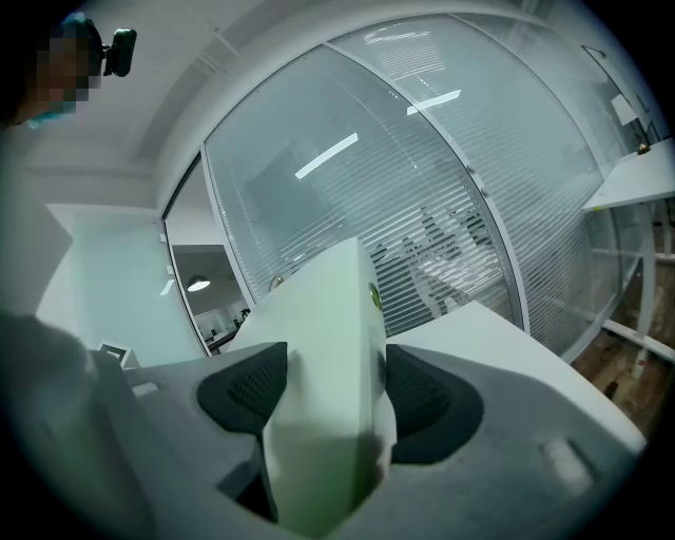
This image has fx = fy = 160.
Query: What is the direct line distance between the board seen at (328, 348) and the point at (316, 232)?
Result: around 0.543 meters
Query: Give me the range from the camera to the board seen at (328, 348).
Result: around 0.087 meters
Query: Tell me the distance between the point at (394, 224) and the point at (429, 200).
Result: around 0.144 meters
